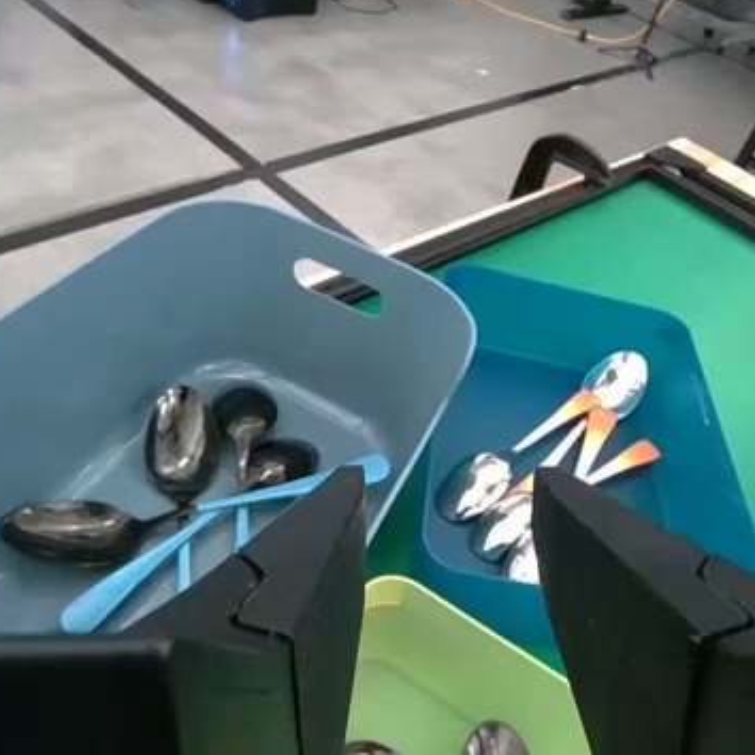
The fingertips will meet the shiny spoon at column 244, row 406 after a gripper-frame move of 0.097 m to the left, 0.103 m down and 0.288 m forward.
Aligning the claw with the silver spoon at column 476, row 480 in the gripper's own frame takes 0.045 m to the right and 0.152 m down.
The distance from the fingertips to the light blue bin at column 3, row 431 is 0.275 m.
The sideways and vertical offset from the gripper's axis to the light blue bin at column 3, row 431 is 0.186 m to the left and 0.075 m down.
